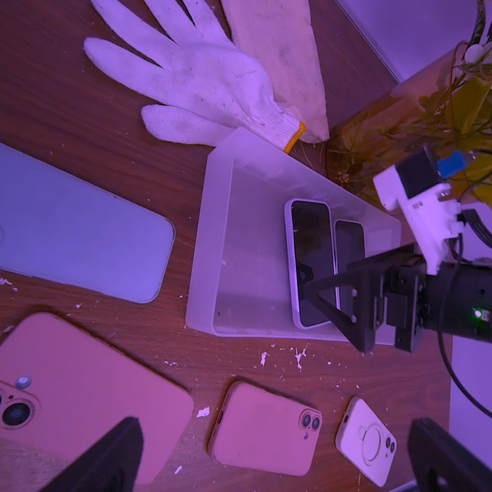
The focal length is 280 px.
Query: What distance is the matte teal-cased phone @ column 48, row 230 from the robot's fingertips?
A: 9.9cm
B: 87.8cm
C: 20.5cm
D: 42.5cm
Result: C: 20.5cm
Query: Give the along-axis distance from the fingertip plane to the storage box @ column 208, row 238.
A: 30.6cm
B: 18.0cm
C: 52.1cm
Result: B: 18.0cm
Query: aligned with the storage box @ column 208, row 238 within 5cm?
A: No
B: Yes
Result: A: No
